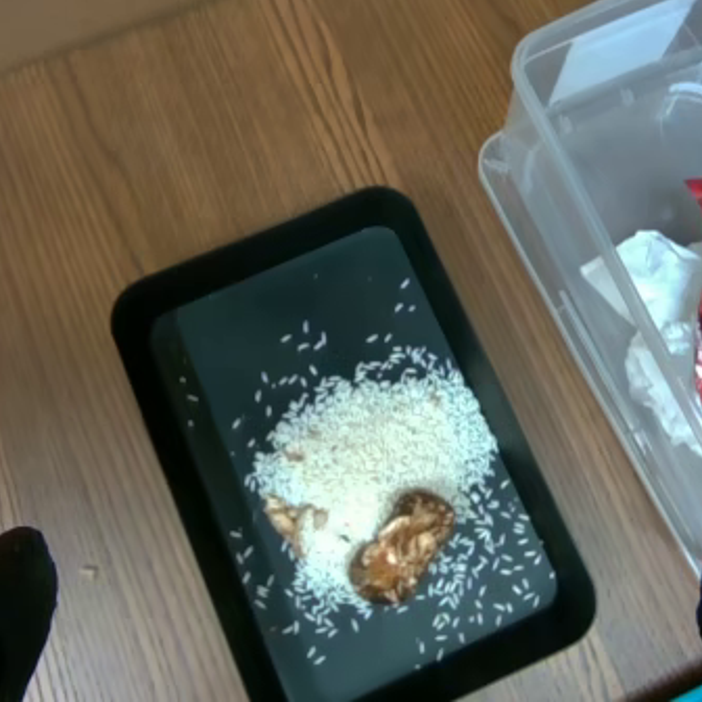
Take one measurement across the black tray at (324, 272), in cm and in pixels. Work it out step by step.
Actual size ≈ 20.0 cm
Edge pixels: (188, 533), (506, 405)
Size in pixels = √((506 - 188)² + (533 - 405)²) = 343 px
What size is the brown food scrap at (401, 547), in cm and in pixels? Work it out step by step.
Actual size ≈ 6.8 cm
Edge pixels: (369, 598), (434, 496)
Size in pixels = √((434 - 369)² + (598 - 496)²) = 121 px
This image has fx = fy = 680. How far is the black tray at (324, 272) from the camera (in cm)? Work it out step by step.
Depth = focal length × actual size / size in pixels = 680 × 20.0 / 343 = 39.7 cm
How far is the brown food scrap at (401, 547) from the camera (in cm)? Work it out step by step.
Depth = focal length × actual size / size in pixels = 680 × 6.8 / 121 = 38.2 cm
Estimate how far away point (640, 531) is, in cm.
39.8
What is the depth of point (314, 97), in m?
0.449
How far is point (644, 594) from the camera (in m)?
0.391
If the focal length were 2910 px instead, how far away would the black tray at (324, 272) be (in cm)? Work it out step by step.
Depth = focal length × actual size / size in pixels = 2910 × 20.0 / 343 = 169.7 cm
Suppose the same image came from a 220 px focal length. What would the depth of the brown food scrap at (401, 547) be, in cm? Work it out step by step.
Depth = focal length × actual size / size in pixels = 220 × 6.8 / 121 = 12.4 cm
